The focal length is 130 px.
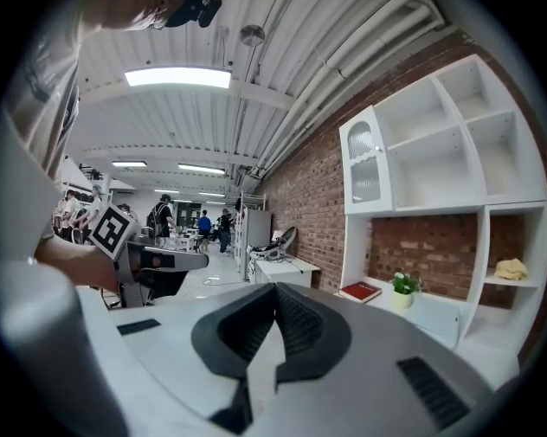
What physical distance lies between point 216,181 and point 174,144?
2110mm

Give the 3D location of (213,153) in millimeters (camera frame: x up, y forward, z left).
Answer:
(1642, 2936, 1524)

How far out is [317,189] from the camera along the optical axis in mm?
1528

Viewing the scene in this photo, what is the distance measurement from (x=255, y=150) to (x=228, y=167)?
1211 mm

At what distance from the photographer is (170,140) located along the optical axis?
2273 mm

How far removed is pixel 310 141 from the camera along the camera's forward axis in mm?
1711

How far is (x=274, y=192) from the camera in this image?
9.638 feet

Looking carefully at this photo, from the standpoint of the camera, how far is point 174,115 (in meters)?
1.58

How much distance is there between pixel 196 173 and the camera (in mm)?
3954

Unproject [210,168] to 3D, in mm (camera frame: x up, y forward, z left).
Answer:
(1314, 3105, 1644)

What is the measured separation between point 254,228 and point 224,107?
2260 mm

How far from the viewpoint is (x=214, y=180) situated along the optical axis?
4.45 metres

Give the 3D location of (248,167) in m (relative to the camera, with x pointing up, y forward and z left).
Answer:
(1.542, 3.750, 0.746)

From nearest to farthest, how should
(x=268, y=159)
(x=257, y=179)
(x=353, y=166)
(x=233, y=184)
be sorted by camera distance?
(x=353, y=166), (x=268, y=159), (x=257, y=179), (x=233, y=184)

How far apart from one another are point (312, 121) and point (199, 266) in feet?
6.22

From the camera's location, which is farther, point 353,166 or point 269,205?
point 269,205

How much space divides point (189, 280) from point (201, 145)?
3.05 meters

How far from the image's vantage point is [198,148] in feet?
9.01

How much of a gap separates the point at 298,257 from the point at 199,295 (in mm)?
1769

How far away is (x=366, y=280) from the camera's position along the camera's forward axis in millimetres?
762

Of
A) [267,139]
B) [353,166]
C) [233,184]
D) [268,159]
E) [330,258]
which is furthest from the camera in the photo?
[233,184]

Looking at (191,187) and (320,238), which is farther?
(191,187)

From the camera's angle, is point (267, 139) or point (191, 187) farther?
point (191, 187)
